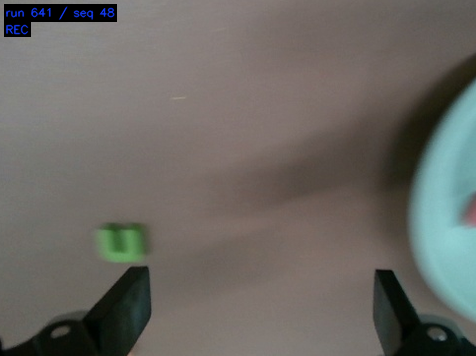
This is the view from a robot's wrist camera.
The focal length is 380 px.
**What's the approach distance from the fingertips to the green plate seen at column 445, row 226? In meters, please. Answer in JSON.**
{"result_m": 0.068}

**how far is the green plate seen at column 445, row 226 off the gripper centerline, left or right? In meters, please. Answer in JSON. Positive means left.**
{"left_m": -0.107}

